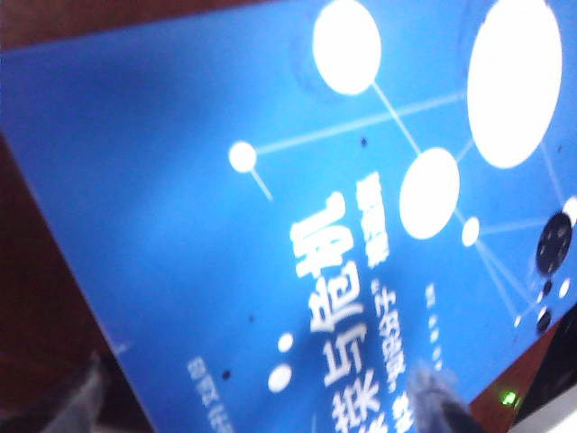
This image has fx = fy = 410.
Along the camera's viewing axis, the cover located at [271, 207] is 0.093 metres out.
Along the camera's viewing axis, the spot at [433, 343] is 0.144 metres out.
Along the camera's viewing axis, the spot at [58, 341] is 0.093 metres out.
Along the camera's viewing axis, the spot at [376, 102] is 0.102 metres out.
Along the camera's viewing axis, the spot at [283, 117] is 0.089 metres out.
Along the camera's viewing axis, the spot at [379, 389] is 0.133 metres out.
